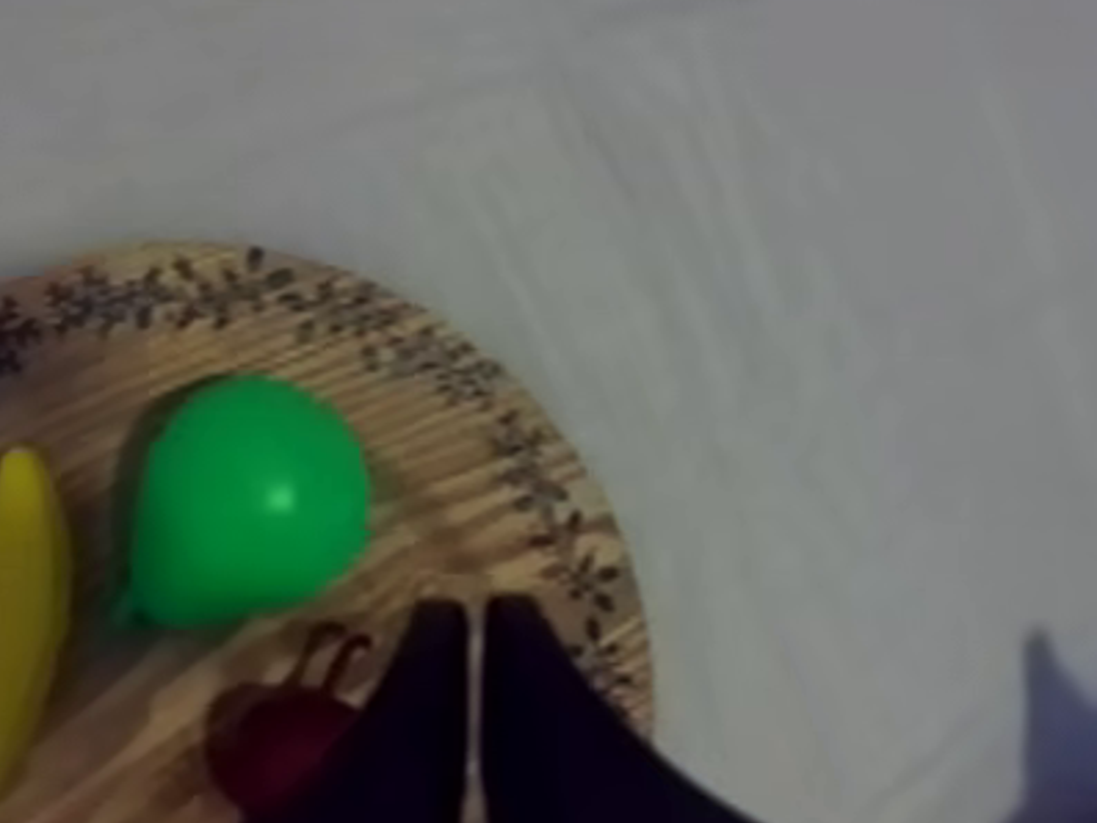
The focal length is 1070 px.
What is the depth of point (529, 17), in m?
0.417
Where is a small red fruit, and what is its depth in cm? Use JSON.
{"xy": [269, 744], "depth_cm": 31.9}
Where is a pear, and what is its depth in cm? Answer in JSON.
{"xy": [241, 498], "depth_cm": 30.2}
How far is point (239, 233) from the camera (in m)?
0.372
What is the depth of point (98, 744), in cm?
33.8
